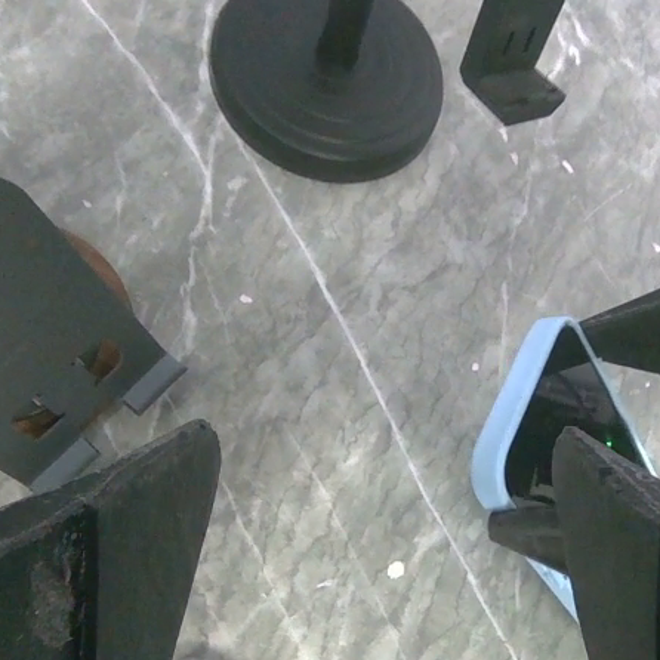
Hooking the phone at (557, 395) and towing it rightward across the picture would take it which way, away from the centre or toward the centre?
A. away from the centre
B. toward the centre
A
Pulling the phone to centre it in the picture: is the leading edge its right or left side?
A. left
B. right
A
